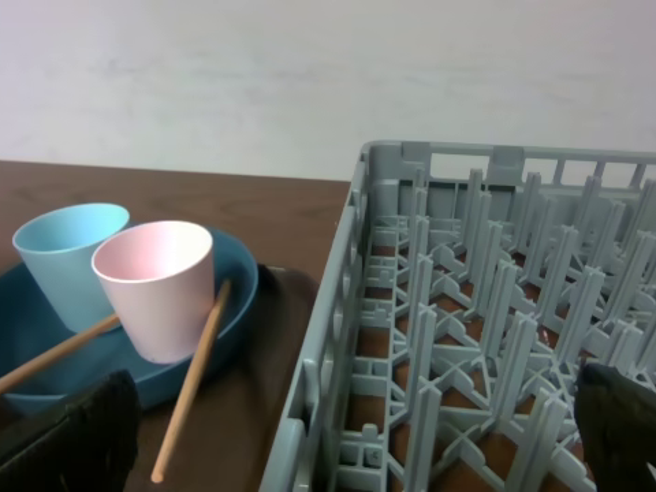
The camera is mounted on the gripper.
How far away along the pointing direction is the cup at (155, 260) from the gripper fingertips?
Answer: roughly 220 mm
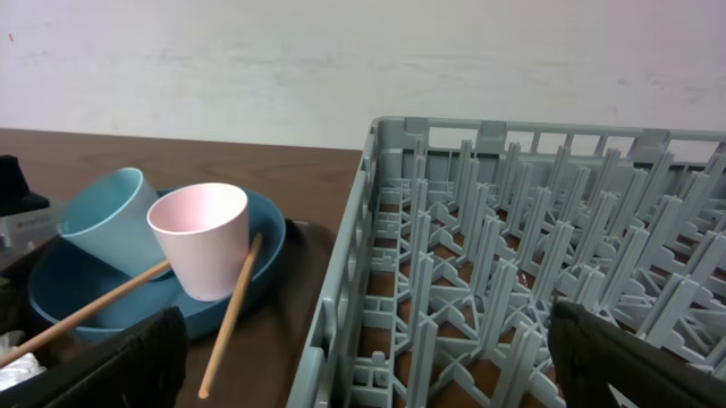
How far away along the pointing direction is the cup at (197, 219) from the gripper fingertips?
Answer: roughly 219 mm
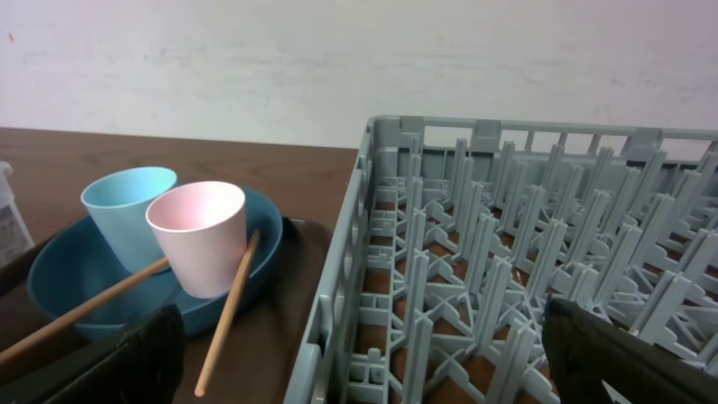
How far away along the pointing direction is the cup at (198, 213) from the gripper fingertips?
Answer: roughly 220 mm
